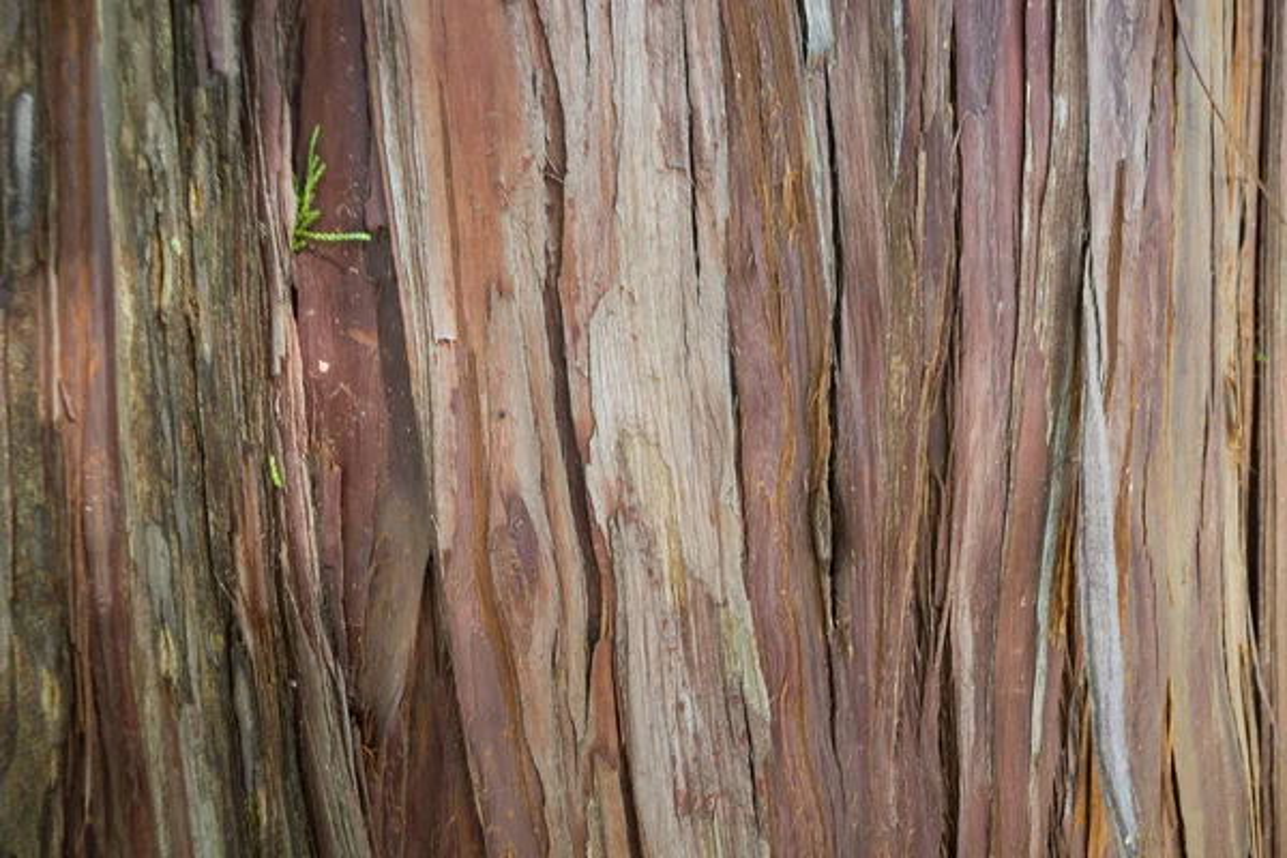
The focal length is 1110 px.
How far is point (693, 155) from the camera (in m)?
0.419
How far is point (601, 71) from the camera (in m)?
0.412
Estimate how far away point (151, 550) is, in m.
0.376
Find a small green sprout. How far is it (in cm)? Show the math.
Pixel: (309, 211)
Edges: (314, 127), (318, 241)
Size in pixels = sqrt((318 - 314)^2 + (241 - 127)^2) = 114 px
Physical size: about 4.2 cm
Depth = focal length * physical size / size in pixels = 1110 * 4.2 / 114 = 40.9 cm
